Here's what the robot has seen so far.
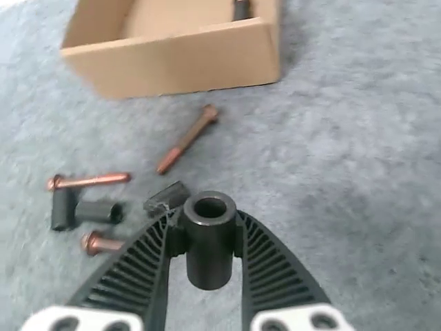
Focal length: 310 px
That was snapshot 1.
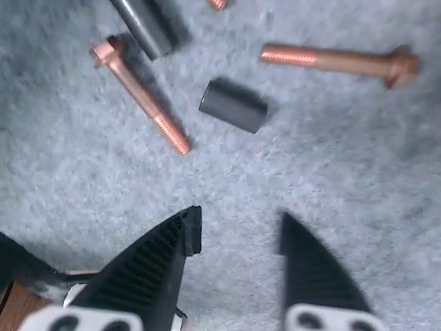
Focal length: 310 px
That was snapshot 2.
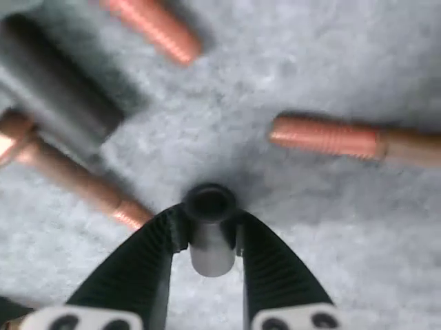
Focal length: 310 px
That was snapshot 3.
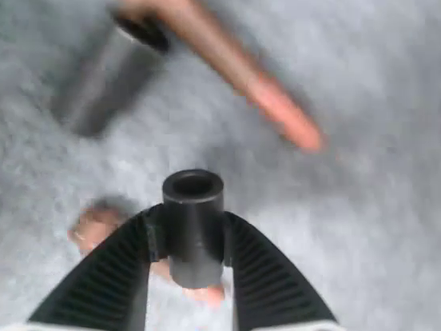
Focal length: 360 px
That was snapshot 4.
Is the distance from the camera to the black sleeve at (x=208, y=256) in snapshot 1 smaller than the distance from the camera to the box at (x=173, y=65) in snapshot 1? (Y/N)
Y
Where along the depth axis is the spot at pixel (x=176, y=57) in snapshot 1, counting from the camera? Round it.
The camera is 0.26 metres from the spot at pixel (x=176, y=57) in snapshot 1.
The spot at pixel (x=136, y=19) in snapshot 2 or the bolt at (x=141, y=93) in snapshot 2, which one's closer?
Closer: the spot at pixel (x=136, y=19) in snapshot 2
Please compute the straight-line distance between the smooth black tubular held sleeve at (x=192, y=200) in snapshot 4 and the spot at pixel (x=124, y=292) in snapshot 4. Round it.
Around 0.03 metres, point to point.
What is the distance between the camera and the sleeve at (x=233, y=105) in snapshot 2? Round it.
That's 0.16 metres.
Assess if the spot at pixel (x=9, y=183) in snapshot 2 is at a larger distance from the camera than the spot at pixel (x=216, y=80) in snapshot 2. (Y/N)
Y
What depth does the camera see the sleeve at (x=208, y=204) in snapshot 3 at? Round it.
0.11 metres or so.
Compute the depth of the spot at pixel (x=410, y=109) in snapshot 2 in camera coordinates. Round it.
Looks like 0.18 metres.
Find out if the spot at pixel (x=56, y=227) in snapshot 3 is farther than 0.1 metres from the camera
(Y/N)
Y
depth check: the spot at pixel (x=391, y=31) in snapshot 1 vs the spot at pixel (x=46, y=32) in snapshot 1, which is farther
The spot at pixel (x=46, y=32) in snapshot 1 is more distant.
